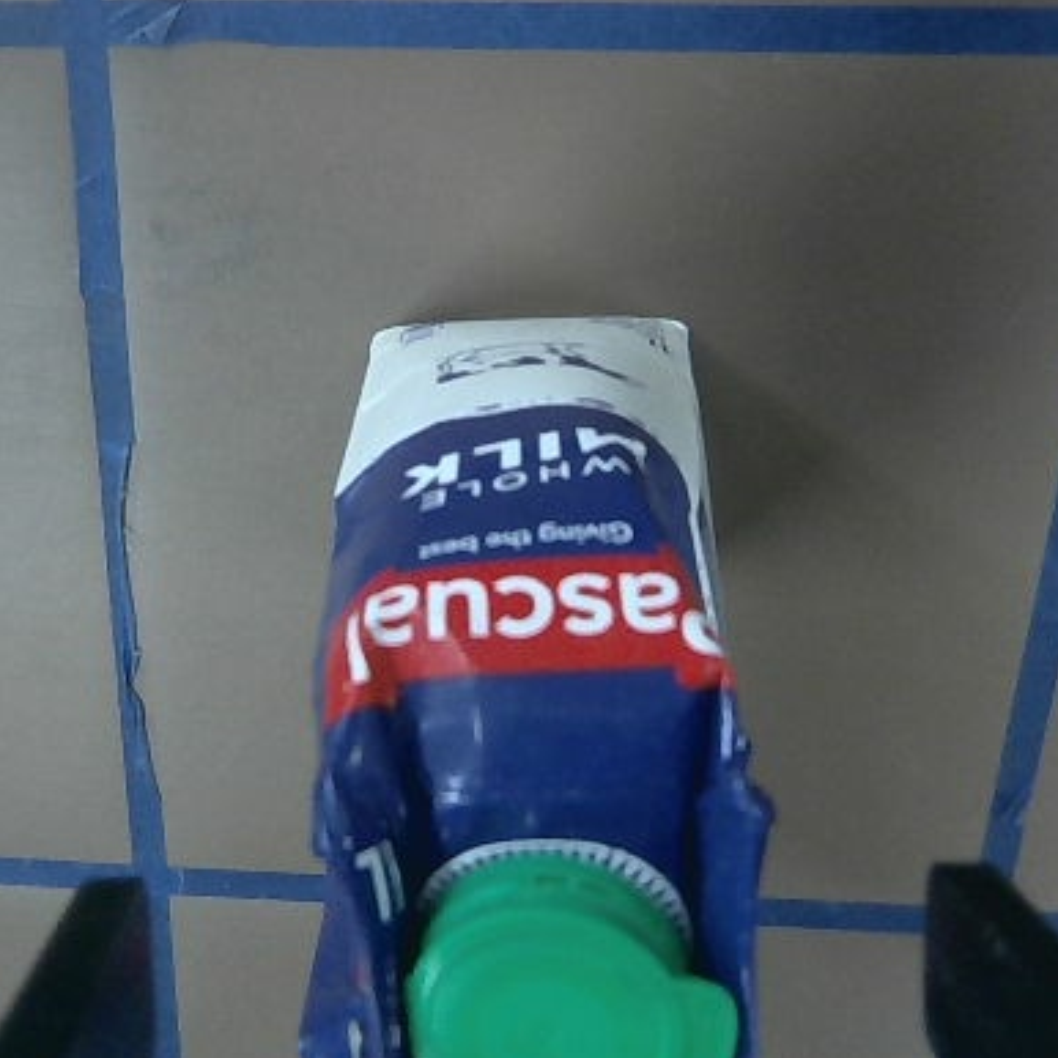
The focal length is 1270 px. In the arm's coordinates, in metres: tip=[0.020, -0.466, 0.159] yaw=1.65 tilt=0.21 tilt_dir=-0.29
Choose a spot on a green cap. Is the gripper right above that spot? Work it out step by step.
Green cap: at (549, 988)
Spot straight below the gripper: (529, 897)
Offset right in the image ≈ 0.002 m
Offset up in the image ≈ 0.008 m, ignoring height (the point only appears below the landing spot because of the viewpoint)
Image right, in the arm's axes = (cos(yaw), sin(yaw)) = (cos(1.65), sin(1.65)) = (-0.079, 0.997)
Image up, in the arm's axes = (-sin(yaw), cos(yaw)) = (-0.997, -0.079)
Move = offset right × image right + offset up × image up = 0.002 × (-0.079, 0.997) + 0.008 × (-0.997, -0.079) = (-0.008, 0.001) m
Goal = tip + move = (0.020, -0.466) + (-0.008, 0.001) = (0.012, -0.465) m
Distance to move = √((-0.008)² + 0.001²) = 0.008 m
Lined up (within 0.02 m)? 0.008 < 0.02, so yes
